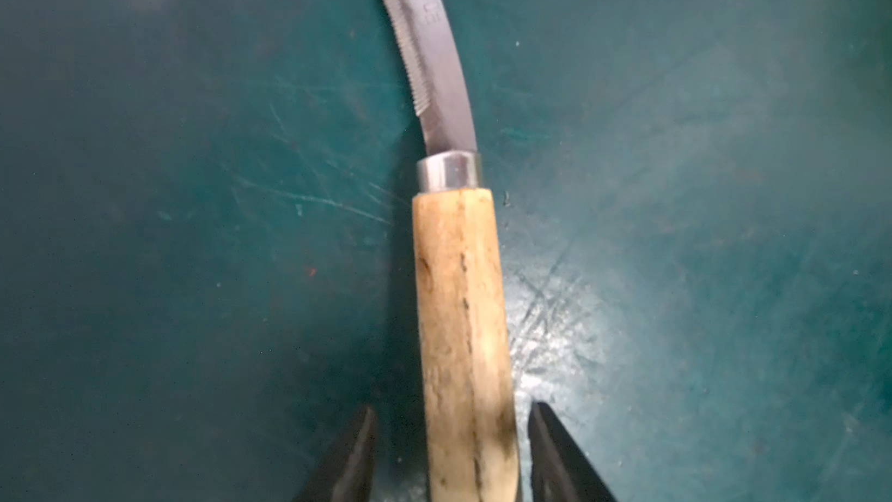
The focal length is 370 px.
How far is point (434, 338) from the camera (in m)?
0.083
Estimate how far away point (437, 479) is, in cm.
8.3
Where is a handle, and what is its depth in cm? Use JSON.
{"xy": [466, 361], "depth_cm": 8.0}
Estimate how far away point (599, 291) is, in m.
0.110
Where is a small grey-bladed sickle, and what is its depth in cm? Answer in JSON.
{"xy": [422, 40], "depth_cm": 9.3}
